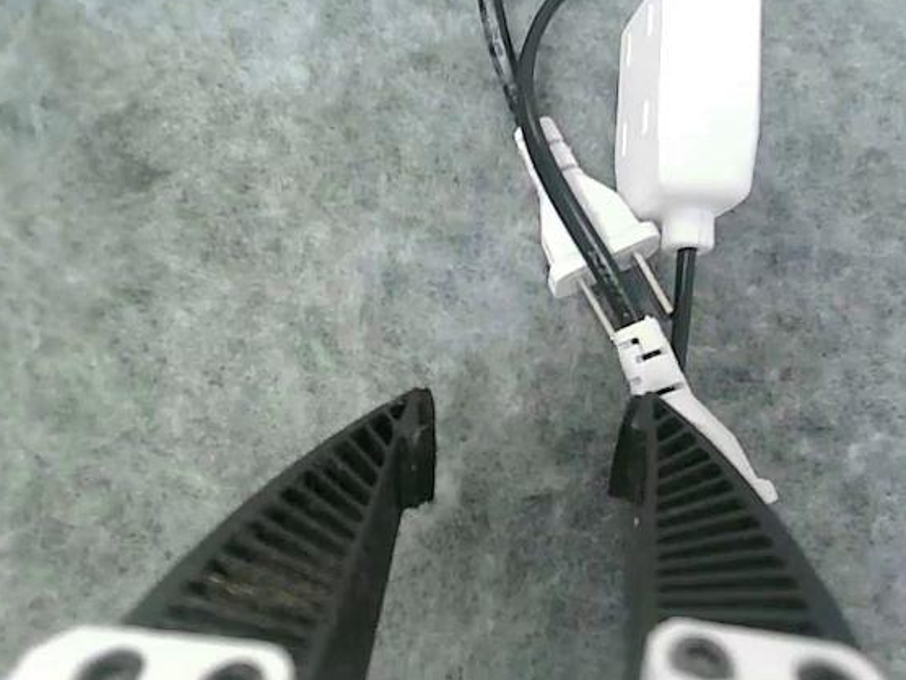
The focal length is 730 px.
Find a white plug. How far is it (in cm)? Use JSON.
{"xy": [692, 39], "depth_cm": 13.5}
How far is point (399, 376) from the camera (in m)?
0.14
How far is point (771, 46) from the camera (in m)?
0.17
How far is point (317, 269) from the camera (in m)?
0.15
